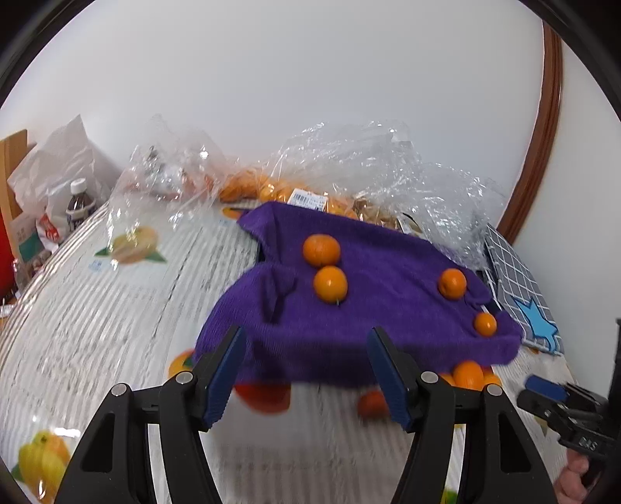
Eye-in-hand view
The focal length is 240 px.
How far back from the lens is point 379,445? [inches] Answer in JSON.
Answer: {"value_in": 4.9}
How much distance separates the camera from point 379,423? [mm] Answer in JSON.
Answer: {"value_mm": 140}
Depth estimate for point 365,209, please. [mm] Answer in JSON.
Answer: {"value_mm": 396}
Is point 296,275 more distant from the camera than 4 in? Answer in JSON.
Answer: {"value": true}
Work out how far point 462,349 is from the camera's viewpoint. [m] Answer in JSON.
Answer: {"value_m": 0.177}
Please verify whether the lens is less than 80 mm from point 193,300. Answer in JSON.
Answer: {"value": false}
